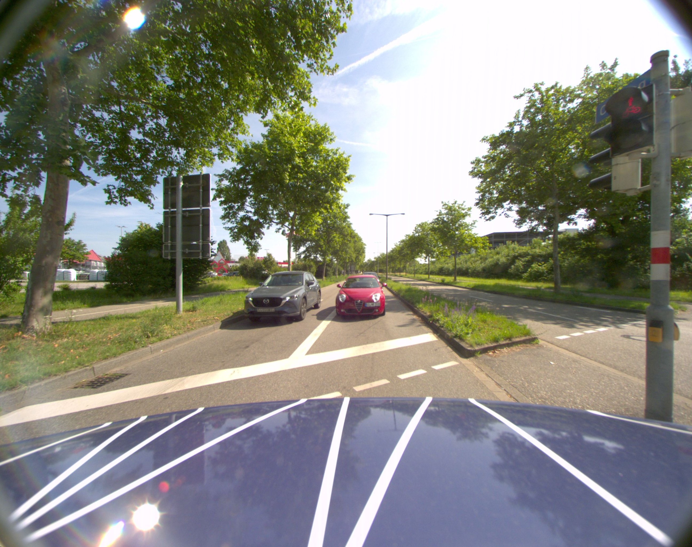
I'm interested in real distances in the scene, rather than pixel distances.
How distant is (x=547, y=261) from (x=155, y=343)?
143 feet

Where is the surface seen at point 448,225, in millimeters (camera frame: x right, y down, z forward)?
(13026, -6550, 31334)

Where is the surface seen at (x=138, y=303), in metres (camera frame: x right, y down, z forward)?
(-11.03, 1.46, 12.85)

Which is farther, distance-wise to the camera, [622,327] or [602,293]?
[602,293]

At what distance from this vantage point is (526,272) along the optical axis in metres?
35.9

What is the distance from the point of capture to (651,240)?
20.3 meters

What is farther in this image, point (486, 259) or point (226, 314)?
point (486, 259)

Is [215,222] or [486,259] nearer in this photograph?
[215,222]

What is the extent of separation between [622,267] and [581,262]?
10.9 ft

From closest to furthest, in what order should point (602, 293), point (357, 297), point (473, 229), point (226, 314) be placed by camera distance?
point (357, 297) → point (226, 314) → point (602, 293) → point (473, 229)

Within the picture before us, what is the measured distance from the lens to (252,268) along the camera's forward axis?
30.5 metres

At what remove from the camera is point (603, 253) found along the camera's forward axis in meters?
20.7

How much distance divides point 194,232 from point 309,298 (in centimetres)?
458

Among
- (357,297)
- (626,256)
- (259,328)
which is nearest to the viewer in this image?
(259,328)

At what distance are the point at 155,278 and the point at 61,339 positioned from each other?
11984 millimetres

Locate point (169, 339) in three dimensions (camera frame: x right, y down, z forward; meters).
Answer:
(-4.30, 1.53, 5.86)

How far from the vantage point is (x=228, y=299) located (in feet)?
41.1

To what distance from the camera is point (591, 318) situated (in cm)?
911

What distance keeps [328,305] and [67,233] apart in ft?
38.5

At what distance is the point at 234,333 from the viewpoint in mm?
7090

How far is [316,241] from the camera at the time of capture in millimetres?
30134

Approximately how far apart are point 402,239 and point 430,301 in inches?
2166

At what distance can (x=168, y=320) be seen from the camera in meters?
7.53
